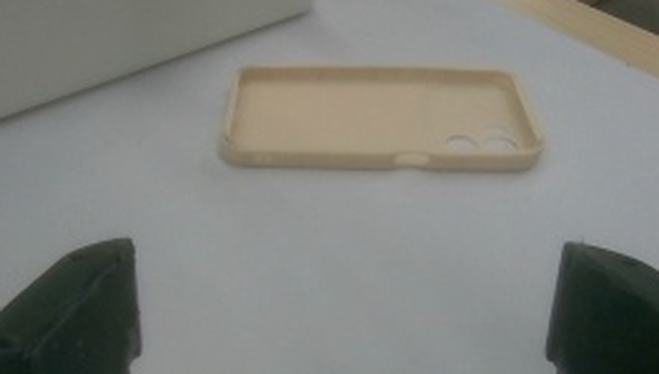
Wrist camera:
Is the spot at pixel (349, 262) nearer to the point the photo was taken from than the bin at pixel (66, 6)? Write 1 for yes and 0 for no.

1

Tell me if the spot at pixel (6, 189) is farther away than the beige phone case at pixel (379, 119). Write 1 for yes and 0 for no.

0

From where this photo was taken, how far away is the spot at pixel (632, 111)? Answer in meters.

0.325 meters

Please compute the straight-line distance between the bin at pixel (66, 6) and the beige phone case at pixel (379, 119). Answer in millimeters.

176 millimeters

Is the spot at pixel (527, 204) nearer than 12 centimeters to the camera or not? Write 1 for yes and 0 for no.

0

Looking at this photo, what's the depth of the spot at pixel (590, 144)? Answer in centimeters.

30.3 centimeters

